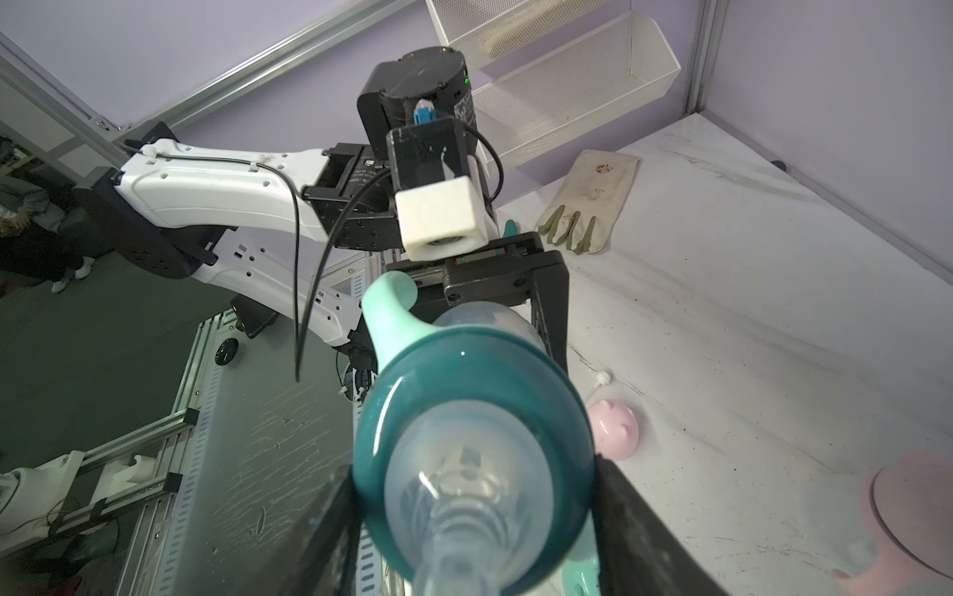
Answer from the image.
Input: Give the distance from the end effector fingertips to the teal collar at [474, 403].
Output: 33 mm from the fingertips.
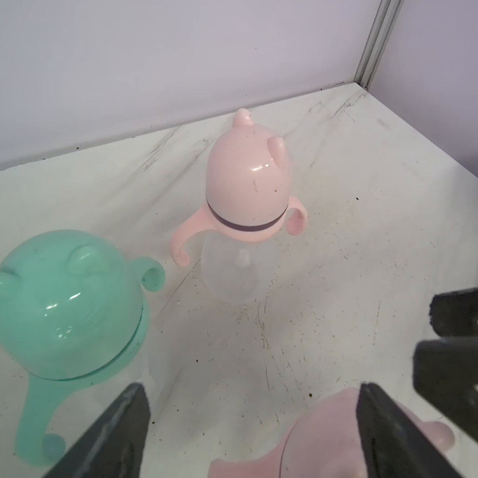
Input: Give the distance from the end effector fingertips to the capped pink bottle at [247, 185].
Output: 135 mm from the fingertips.
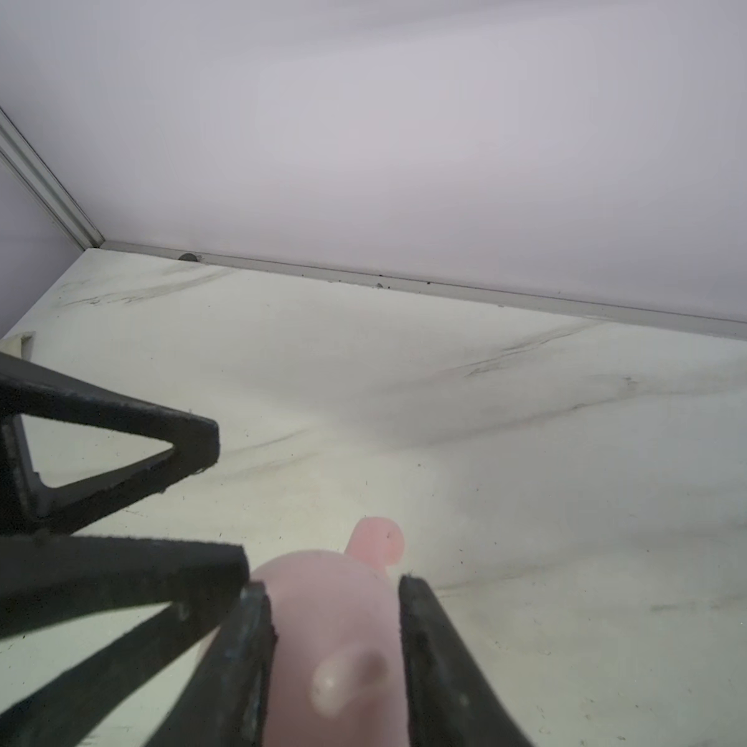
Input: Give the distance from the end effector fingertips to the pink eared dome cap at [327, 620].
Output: 7 mm from the fingertips.
